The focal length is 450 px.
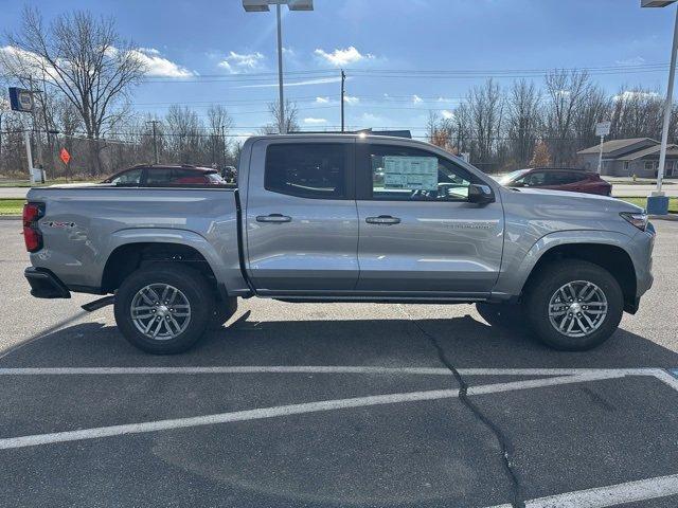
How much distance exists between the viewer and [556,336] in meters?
4.25

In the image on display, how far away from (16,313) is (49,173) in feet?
222

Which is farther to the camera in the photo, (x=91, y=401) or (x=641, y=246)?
(x=641, y=246)

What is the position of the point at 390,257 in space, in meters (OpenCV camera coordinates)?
(0.47, 0.03, 4.08)

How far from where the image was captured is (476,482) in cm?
249

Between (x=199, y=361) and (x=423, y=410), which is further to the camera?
(x=199, y=361)

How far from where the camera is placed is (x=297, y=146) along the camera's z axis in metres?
4.16

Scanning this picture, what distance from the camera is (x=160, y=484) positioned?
247 cm

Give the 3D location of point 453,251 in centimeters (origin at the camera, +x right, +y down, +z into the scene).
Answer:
(104, -2, 407)

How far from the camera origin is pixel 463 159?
14.2 feet

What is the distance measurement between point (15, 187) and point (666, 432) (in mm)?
47802

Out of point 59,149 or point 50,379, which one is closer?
point 50,379

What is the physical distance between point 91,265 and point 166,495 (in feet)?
8.13

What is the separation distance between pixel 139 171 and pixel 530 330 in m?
14.3

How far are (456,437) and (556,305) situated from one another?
77.5 inches

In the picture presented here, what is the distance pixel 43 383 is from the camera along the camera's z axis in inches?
145

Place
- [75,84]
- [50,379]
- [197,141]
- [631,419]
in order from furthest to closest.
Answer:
[197,141] → [75,84] → [50,379] → [631,419]

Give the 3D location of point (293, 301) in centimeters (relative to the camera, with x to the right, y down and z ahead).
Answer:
(-44, 46, 437)

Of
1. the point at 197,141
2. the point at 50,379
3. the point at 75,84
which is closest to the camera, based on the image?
the point at 50,379

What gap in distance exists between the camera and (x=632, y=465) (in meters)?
2.63

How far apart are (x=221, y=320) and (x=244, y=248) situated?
1.34 metres

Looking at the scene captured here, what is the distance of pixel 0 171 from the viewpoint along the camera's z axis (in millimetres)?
64625

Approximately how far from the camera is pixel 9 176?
62594 mm
